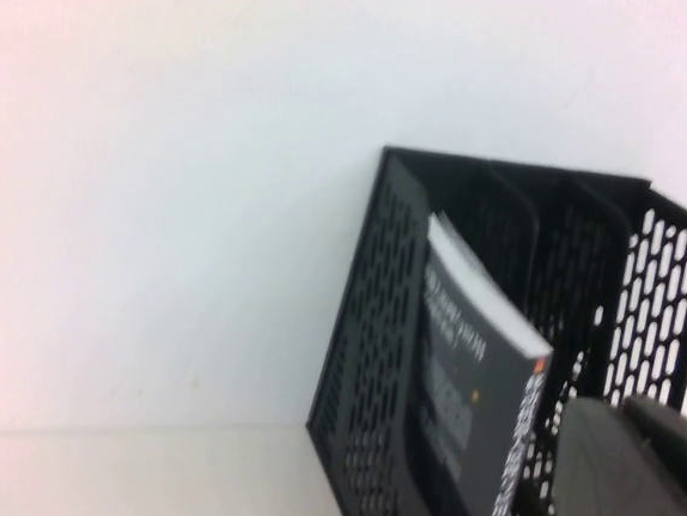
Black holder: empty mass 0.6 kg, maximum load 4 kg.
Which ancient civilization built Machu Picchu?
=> Machu Picchu was built by the Inca civilization.
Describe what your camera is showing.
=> A dark book with white lettering leans inside a black slotted holder with dividers, against a plain white background with a pale surface below.
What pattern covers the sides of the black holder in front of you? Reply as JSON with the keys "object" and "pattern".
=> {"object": "black holder", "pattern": "rows of elongated slots"}
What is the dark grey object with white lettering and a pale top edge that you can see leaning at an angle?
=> It is a book.
Need the camera-distance difference: the spot at (605, 364) minus the spot at (48, 84).
=> about 14.9 cm
Tell me the distance between the camera and the spot at (532, 228).
=> about 49.5 cm
How much distance separates the camera from the stand near (368, 363)?
=> about 54.2 cm
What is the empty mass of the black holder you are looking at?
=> The black holder's empty mass is 0.6 kg.
